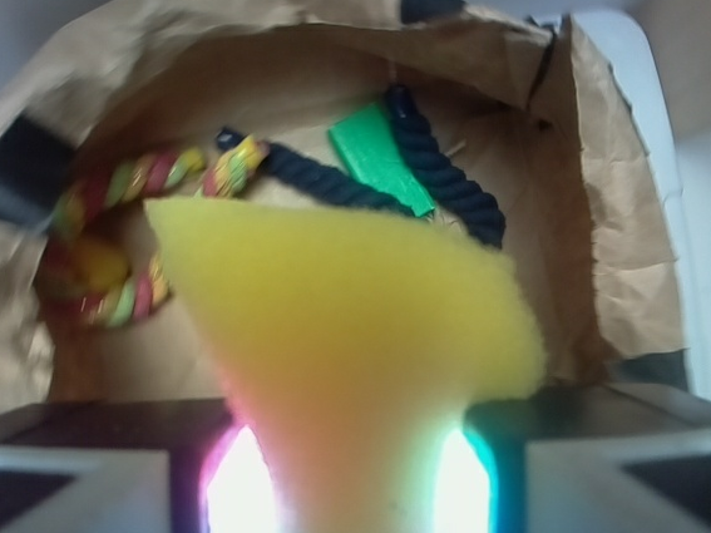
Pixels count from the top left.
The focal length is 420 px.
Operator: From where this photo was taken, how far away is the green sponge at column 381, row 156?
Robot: 18.4 centimetres from the camera.
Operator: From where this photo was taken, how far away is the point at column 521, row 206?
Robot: 19.2 centimetres from the camera.
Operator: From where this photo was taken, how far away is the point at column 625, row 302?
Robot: 11.8 centimetres from the camera.
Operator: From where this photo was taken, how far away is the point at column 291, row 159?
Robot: 18.3 centimetres from the camera.
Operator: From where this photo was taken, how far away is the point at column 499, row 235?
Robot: 18.9 centimetres from the camera.
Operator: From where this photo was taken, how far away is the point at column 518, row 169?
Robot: 19.0 centimetres from the camera.
